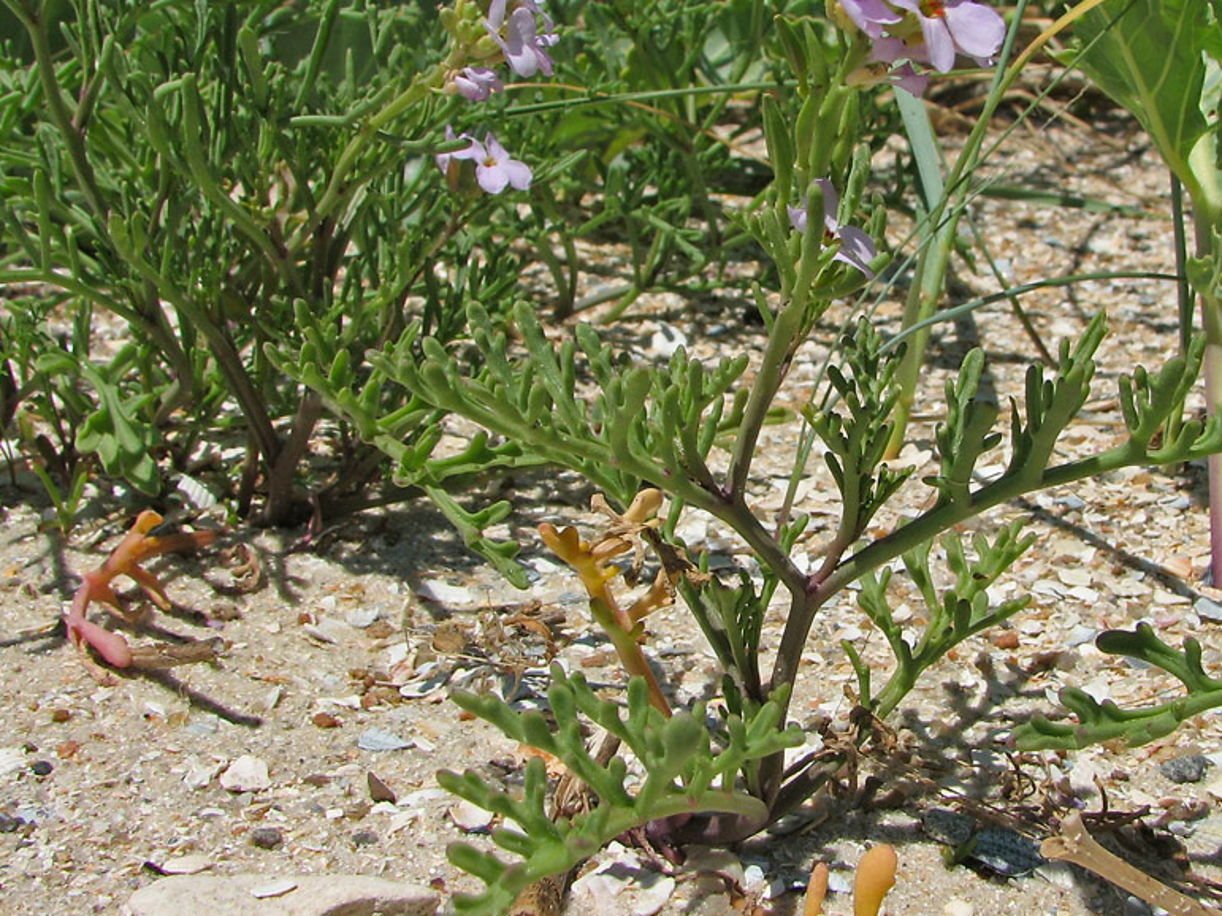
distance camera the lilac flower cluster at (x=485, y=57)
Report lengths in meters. ~0.397 m.
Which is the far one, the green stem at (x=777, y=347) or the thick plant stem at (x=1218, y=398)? The thick plant stem.
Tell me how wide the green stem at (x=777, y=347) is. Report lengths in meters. ~0.004 m.
